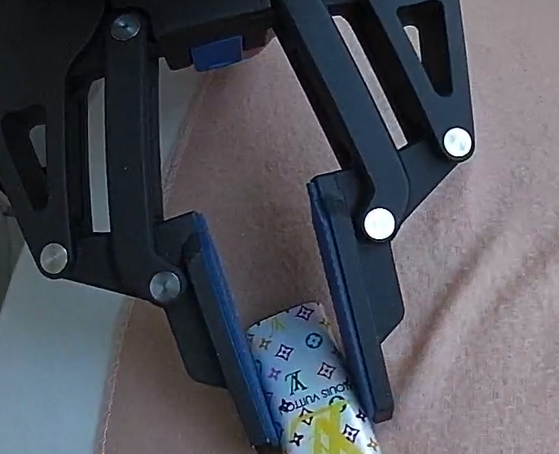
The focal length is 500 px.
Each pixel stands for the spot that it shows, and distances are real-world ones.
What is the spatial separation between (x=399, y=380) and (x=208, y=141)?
11.6 centimetres

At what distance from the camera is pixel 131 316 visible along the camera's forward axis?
150 mm

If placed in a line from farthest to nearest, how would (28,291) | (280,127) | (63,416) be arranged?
(280,127), (28,291), (63,416)

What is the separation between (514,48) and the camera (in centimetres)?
20.9

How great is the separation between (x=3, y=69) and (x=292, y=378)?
0.10 meters

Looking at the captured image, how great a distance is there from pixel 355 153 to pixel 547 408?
8.2 cm

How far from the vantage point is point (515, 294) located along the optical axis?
0.438 ft

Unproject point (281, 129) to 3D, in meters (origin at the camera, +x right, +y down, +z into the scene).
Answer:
(0.000, -0.037, 0.188)

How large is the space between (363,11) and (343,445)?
0.325 feet

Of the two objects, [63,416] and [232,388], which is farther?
[63,416]

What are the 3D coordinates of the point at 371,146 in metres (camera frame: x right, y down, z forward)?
(0.019, -0.017, 0.104)

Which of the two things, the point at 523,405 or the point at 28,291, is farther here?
the point at 28,291

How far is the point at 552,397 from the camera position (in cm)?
11.4

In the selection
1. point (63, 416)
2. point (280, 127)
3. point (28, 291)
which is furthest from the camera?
point (280, 127)

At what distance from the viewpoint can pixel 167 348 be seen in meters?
0.14

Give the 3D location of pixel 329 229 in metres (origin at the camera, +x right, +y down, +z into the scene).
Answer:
(0.011, 0.001, 0.108)

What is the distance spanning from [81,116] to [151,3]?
0.03 meters

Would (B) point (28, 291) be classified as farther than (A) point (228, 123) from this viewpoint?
No

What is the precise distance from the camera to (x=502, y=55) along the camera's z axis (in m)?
0.21

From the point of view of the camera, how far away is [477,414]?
0.12 metres

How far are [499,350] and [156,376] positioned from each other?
0.10 m

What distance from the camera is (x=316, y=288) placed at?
145mm

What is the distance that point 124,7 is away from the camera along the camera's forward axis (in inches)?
4.01
